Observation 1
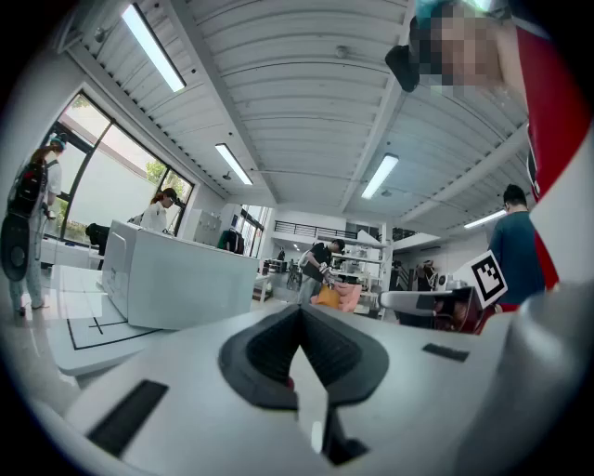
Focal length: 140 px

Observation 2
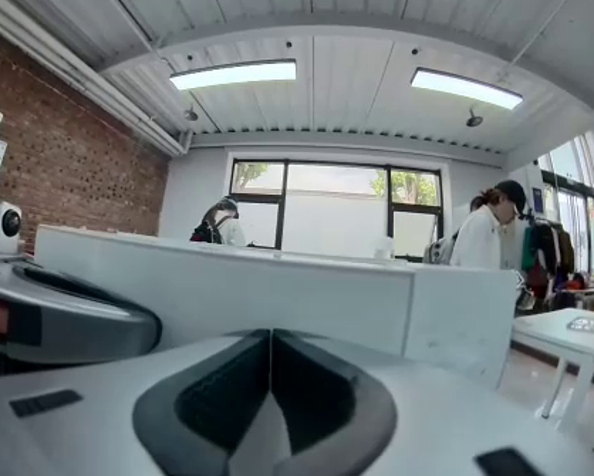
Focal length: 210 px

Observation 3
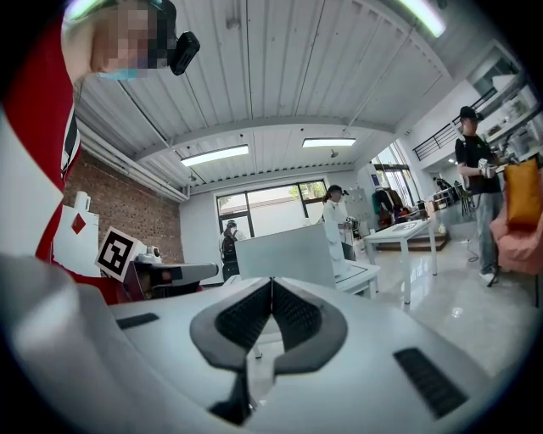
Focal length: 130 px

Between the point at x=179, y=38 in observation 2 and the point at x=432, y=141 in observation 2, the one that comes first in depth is the point at x=179, y=38 in observation 2.
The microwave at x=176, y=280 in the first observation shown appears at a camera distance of 0.28 metres.
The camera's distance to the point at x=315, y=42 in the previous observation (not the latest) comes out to 1.51 metres.
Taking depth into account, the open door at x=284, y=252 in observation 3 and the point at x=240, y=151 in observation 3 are 2.09 metres apart.
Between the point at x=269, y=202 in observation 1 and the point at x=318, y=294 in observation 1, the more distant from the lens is the point at x=269, y=202 in observation 1.
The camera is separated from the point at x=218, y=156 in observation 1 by 2.54 metres.
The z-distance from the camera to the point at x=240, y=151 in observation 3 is 2.00 metres.
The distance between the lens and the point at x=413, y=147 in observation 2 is 2.95 metres.
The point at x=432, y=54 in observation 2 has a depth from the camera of 1.45 metres.
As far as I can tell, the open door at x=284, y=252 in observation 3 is 0.38 metres from the camera.
